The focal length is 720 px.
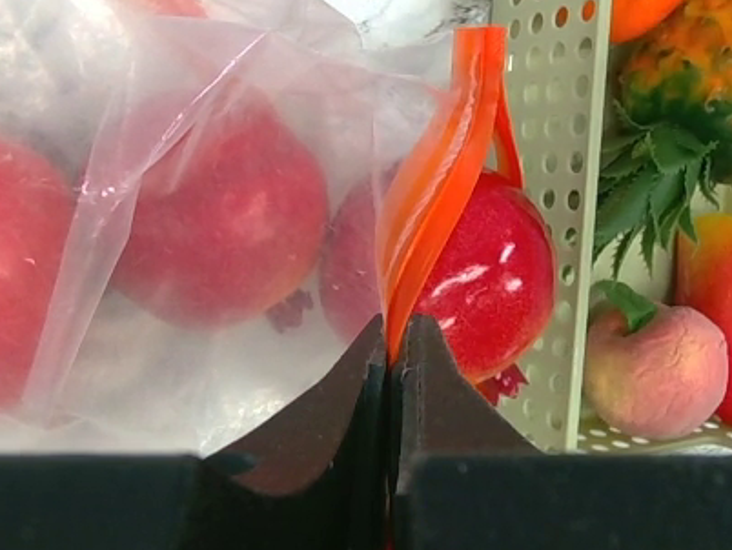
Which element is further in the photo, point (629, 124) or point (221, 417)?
point (629, 124)

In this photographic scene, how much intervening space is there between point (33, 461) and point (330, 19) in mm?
280

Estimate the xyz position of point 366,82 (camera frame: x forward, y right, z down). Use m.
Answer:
(0.294, 0.001, -0.080)

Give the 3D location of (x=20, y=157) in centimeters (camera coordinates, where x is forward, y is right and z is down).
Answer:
(22.7, -10.5, -3.6)

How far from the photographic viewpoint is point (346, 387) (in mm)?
103

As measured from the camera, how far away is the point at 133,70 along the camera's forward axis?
0.251m

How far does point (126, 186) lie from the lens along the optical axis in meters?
0.239

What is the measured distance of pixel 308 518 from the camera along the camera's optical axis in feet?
0.144

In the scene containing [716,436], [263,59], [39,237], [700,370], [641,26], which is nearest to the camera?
[39,237]

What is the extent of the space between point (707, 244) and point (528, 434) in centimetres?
17.9

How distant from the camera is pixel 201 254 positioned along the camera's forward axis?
239mm

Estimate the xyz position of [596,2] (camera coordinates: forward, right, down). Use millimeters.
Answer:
(257, 87, -103)

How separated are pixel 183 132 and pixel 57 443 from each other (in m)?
0.114

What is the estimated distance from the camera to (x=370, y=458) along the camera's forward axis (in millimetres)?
78

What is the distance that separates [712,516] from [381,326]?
0.103 metres

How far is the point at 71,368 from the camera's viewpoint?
240 mm

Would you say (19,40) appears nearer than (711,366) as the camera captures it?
Yes

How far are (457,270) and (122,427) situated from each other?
0.137 m

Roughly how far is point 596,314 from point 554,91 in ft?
0.406

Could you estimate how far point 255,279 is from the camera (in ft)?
0.809

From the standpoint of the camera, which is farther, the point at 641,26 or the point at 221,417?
the point at 641,26

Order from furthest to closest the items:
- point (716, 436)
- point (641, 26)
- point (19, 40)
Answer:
point (716, 436) → point (641, 26) → point (19, 40)

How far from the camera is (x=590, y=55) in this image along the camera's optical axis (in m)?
0.261
